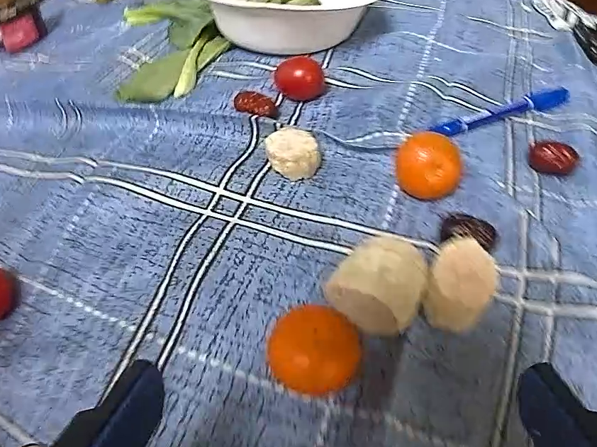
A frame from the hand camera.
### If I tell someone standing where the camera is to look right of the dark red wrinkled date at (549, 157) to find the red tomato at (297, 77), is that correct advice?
no

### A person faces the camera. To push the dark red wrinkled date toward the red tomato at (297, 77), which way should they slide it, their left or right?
right

